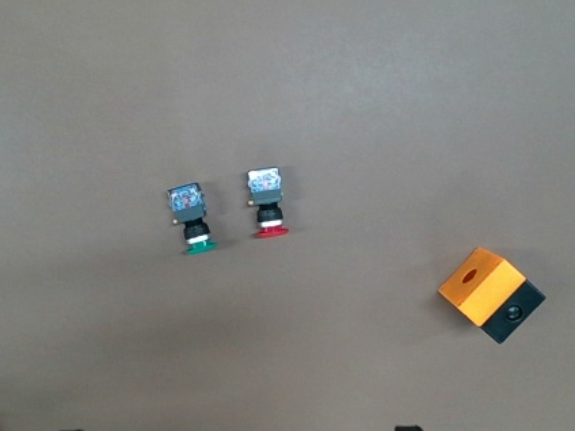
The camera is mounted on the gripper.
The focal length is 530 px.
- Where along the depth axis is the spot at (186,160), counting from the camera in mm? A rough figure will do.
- It's 608 millimetres away.
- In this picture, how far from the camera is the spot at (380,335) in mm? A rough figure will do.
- 642 millimetres from the camera.
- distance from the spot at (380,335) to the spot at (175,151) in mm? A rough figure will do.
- That's roughly 331 millimetres.
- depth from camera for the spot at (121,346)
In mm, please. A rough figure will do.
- About 637 millimetres from the camera.
